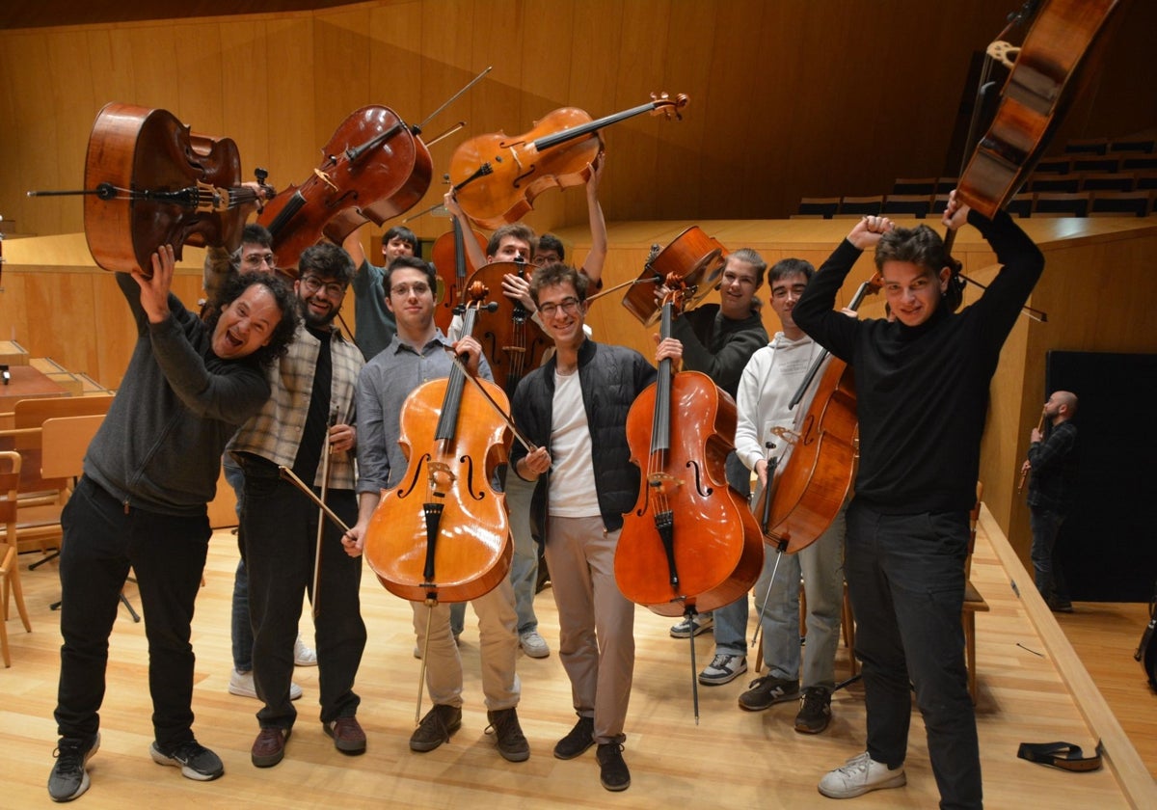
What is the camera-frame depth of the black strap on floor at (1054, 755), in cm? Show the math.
Edge pixels: (1017, 750), (1102, 763)
Physical span parallel to the image plane ≈ 26.4 cm
Span in pixels = √((1102 − 1017)² + (763 − 750)²) = 86 px
Focal length ≈ 920 px
Distance = focal length × physical span / span in pixels = 920 × 26.4 / 86 = 282.4 cm
